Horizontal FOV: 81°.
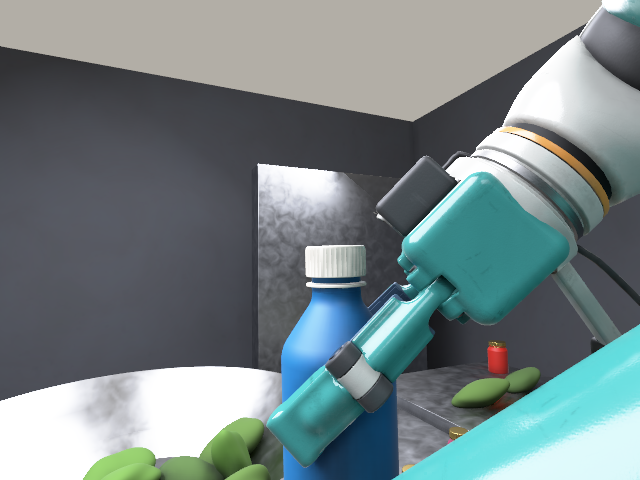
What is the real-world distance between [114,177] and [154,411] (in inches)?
71.57

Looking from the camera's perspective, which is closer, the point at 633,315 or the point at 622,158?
the point at 622,158

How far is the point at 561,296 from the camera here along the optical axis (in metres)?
2.201

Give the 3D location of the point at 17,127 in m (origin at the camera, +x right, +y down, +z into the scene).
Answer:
(-1.786, -0.664, 2.231)

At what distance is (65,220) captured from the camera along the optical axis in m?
2.295

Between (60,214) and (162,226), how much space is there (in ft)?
1.882

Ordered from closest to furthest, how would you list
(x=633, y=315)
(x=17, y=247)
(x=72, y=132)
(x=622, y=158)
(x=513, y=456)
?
(x=513, y=456) < (x=622, y=158) < (x=633, y=315) < (x=17, y=247) < (x=72, y=132)

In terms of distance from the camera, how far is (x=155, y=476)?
76.1 centimetres

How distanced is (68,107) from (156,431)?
2181 millimetres

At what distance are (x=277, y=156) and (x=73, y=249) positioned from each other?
4.892 feet

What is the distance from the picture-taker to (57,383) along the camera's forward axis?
2.215 m

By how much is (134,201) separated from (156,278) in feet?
1.711

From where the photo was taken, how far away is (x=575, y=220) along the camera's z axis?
0.157 metres

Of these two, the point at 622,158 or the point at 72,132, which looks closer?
the point at 622,158

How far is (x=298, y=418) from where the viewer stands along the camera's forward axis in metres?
0.161

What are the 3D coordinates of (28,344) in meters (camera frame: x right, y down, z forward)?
(-1.676, 0.601, 2.173)

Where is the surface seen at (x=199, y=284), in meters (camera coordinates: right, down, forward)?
(-0.825, 0.305, 2.588)

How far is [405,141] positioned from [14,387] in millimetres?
3298

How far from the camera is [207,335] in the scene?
8.477 feet

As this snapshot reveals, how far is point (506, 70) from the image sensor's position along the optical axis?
8.429ft

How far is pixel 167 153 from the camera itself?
2568mm

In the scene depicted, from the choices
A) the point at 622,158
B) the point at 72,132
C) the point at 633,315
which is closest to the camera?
the point at 622,158

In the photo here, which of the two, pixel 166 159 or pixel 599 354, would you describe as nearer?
pixel 599 354
